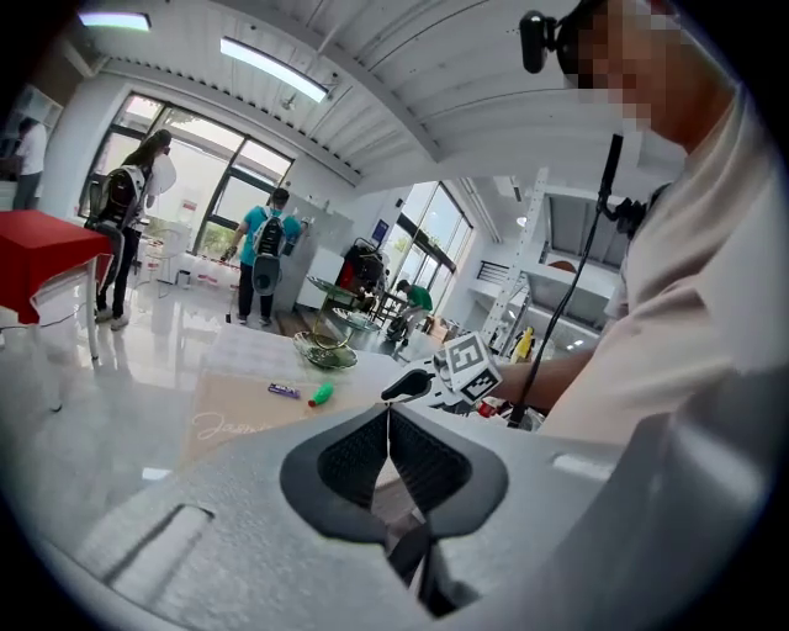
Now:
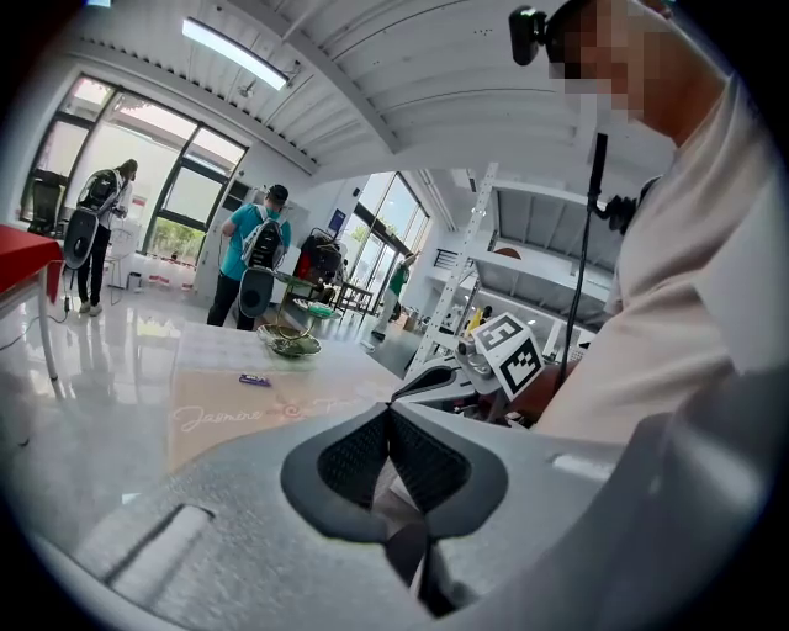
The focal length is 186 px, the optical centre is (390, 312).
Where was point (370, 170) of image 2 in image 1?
[413, 180]
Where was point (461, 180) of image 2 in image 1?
[505, 189]
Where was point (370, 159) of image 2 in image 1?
[413, 169]
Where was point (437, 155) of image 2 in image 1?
[480, 163]
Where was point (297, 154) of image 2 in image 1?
[341, 166]
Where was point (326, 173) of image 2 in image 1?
[369, 184]
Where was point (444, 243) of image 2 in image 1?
[488, 255]
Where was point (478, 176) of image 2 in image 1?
[524, 185]
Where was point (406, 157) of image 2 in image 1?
[449, 165]
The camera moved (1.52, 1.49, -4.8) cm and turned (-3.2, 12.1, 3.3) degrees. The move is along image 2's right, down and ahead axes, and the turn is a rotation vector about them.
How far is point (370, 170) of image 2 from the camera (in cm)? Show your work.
Match in image 1: (413, 180)
Lens distortion: too large to triangulate
Depth: about 217.3 cm
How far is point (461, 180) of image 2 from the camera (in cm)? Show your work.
Match in image 1: (505, 189)
Lens distortion: too large to triangulate
Depth: about 470.8 cm
